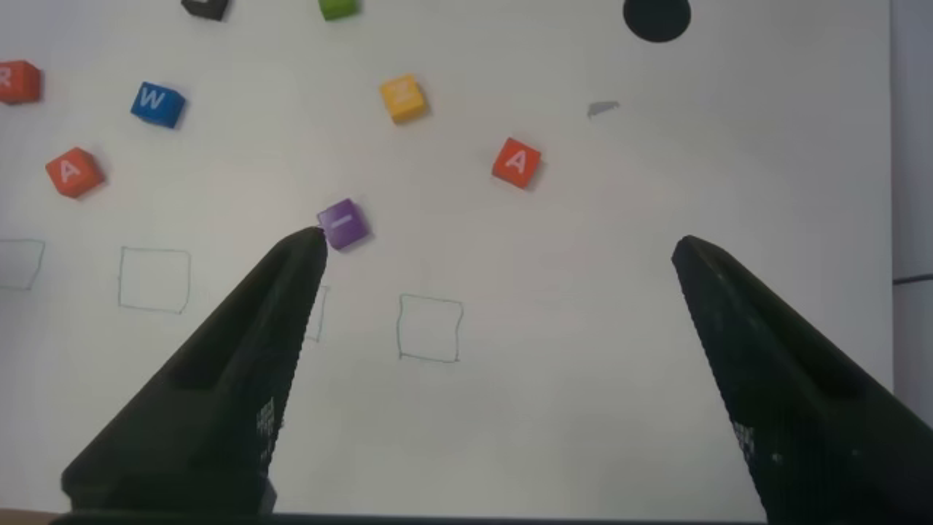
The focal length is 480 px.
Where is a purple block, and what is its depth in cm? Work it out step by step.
Position in the image: (341, 218)
Edge pixels: (334, 206), (352, 243)
Size in the image = sqrt((352 - 334)^2 + (243 - 206)^2) = 41 px
Real size: about 3.2 cm
Distance from the camera = focal length * real size / size in the image = 480 * 3.2 / 41 = 37.5 cm
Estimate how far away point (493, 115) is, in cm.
40.1
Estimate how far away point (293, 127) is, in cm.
40.1
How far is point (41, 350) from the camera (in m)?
0.38
